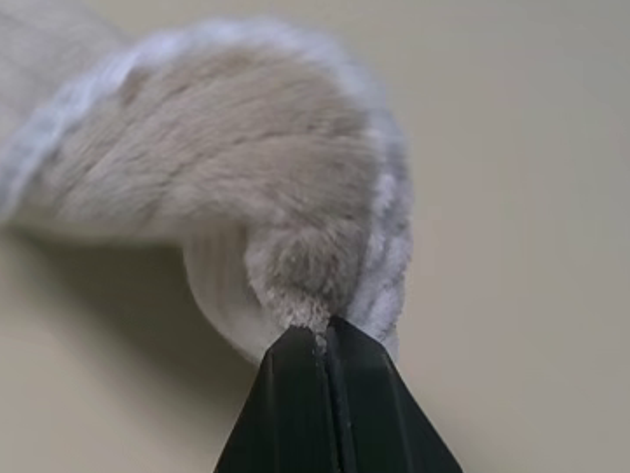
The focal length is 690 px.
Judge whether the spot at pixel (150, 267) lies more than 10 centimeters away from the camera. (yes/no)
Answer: Yes.
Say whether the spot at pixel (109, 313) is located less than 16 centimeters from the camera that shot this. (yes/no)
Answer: No.
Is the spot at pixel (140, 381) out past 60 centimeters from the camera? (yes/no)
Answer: No.
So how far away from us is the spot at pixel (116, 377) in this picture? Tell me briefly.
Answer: Somewhere near 23.8 centimeters.
